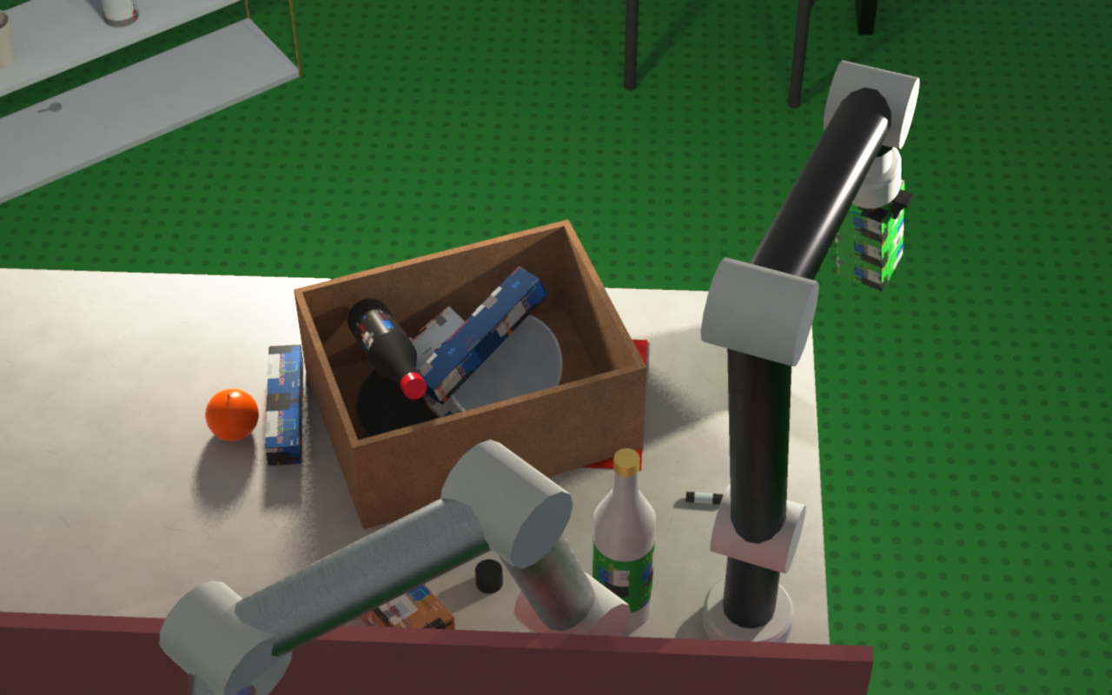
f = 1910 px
Is the box at (x=481, y=334) more than 6.3 m from where the picture was taken? (Y/N)
Answer:
N
Tell me: pixel (x=1028, y=252) or the battery at (x=704, y=498), which is nearer the camera?
Answer:
battery at (x=704, y=498)
Judge whether the bottle at (x=386, y=345) lies more than 6.1 m away from the camera. (Y/N)
Answer:
N
Could you check if pixel (x=599, y=338) is closer to the camera than 6 m? (Y/N)
Answer:
Y
Camera-wise, pixel (x=565, y=401) or pixel (x=351, y=610), which is closer?
Answer:
pixel (x=351, y=610)
Could you estimate how far pixel (x=203, y=428) is from the camera, in m? A rough figure will do.
Answer:
2.7
what is distance between the battery at (x=704, y=498) and the bottle at (x=386, y=345)
Report lengths in m. A rough figure will do.
Answer:
0.5
Determine whether pixel (x=751, y=587) or pixel (x=522, y=245) is closer to the camera.
Answer:
pixel (x=751, y=587)
